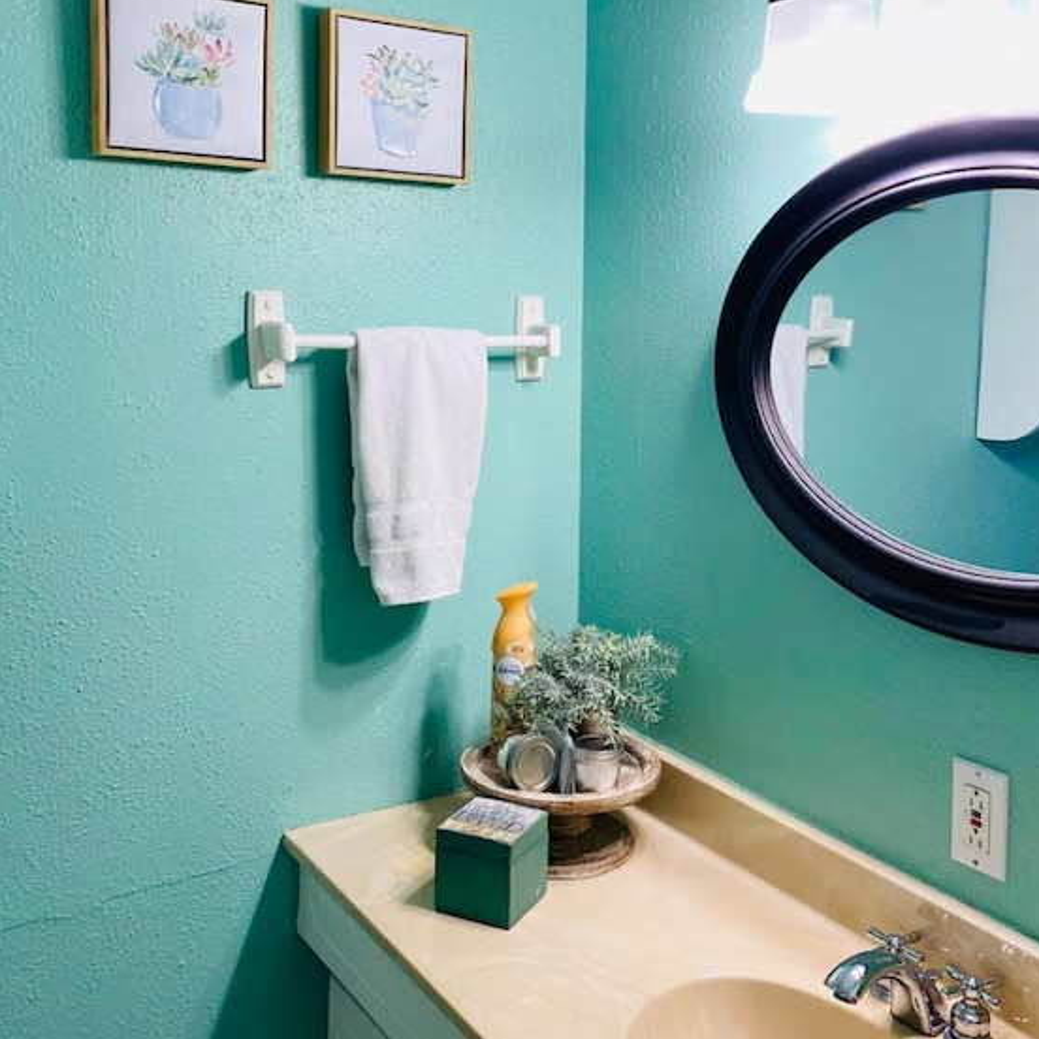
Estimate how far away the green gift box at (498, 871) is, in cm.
142.3
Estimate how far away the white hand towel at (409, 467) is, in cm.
160.0
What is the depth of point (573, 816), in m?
1.597
